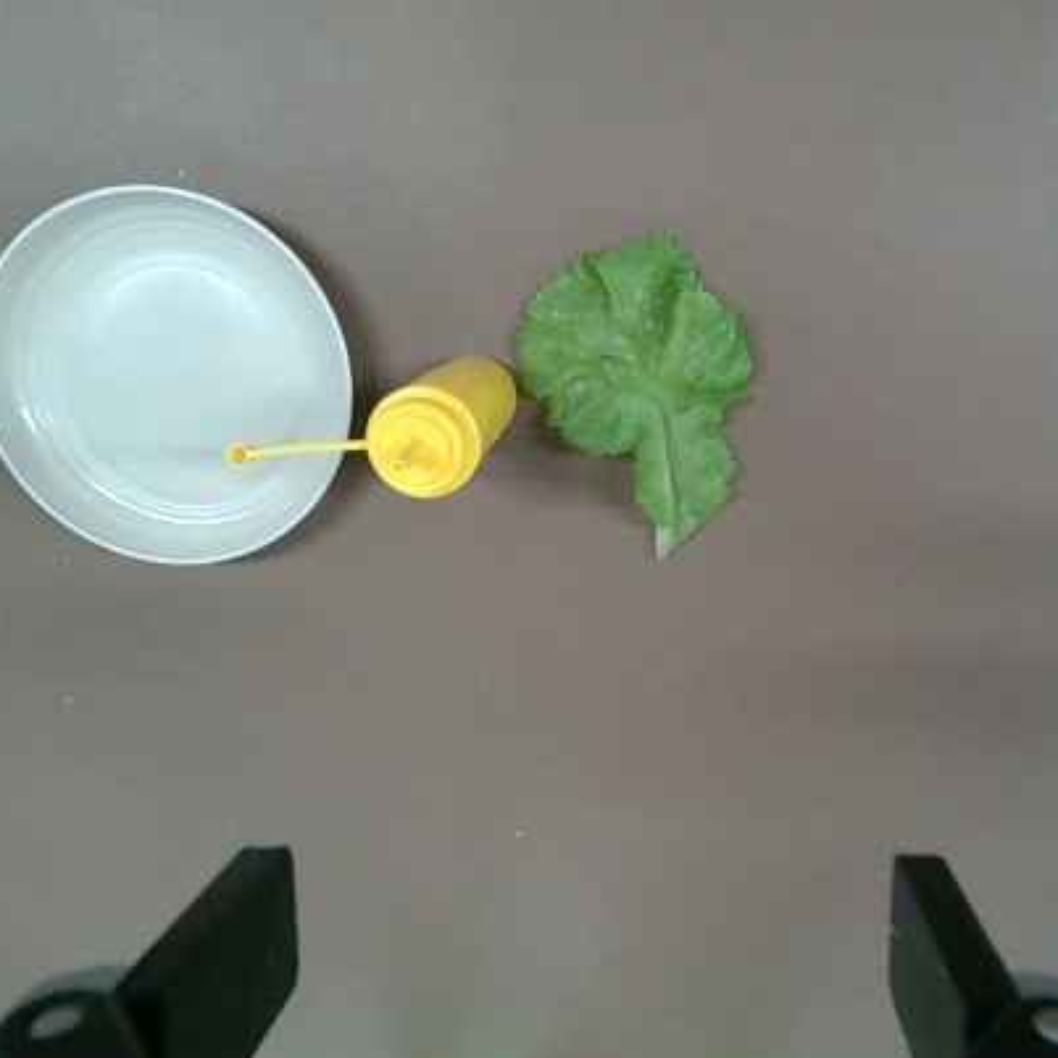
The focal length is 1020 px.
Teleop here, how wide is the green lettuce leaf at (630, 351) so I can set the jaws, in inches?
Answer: Approx. 6 inches
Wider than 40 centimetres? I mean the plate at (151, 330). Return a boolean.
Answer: False
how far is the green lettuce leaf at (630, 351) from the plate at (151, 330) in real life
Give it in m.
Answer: Approx. 0.26 metres
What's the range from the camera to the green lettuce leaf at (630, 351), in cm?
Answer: Approx. 54 centimetres
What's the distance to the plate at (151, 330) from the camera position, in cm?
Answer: Approx. 54 centimetres
